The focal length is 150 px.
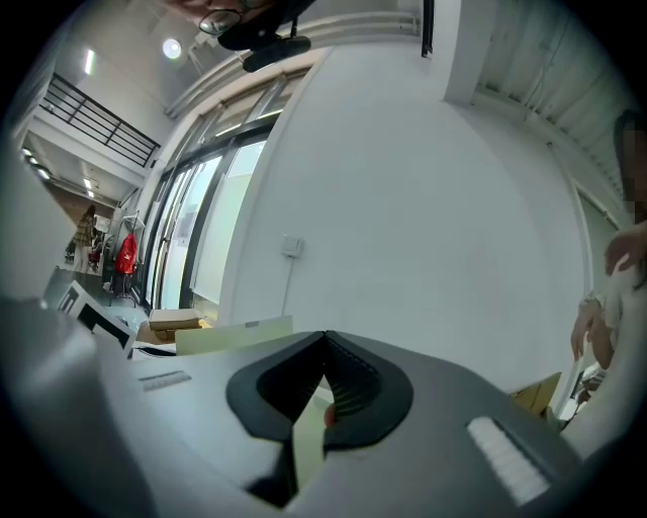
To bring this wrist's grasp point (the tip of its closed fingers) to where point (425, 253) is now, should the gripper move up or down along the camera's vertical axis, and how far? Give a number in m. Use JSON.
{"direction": "up", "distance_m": 0.059}

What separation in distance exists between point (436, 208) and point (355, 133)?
1.915ft

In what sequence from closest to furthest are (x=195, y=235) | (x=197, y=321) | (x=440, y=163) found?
(x=440, y=163)
(x=197, y=321)
(x=195, y=235)

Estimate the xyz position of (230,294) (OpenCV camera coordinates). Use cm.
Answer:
(-47.4, 19.9, 67.8)

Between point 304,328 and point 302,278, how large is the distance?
203mm

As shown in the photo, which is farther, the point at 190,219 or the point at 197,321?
the point at 190,219

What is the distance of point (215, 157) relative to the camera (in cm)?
159.7

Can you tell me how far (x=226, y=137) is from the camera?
4.897 feet

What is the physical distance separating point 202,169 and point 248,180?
1165mm

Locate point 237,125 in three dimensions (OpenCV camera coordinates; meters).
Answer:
(-1.200, -1.744, 1.517)

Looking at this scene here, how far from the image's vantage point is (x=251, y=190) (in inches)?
30.45

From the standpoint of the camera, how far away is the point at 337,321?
0.554 meters

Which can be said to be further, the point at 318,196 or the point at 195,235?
the point at 195,235

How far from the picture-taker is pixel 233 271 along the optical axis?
2.291 feet

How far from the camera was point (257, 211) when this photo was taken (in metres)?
0.753

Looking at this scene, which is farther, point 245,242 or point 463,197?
point 245,242

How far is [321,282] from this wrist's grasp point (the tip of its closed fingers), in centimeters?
49.7

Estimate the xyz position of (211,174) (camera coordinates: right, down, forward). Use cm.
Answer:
(-143.8, -101.5, 152.7)

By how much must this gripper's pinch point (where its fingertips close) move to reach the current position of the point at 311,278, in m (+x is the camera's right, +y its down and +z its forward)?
(-0.051, 0.043, 0.508)

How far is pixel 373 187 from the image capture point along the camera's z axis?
61.6cm

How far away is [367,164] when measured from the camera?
25.36 inches

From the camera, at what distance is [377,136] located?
0.660 metres

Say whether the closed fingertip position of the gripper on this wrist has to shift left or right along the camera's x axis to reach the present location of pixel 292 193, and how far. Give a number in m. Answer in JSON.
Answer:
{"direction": "left", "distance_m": 0.158}

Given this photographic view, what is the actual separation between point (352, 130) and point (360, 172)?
32.5 centimetres

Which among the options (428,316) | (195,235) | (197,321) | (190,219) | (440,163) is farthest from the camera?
(190,219)

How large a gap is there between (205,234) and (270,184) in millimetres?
1141

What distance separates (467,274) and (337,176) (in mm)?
694
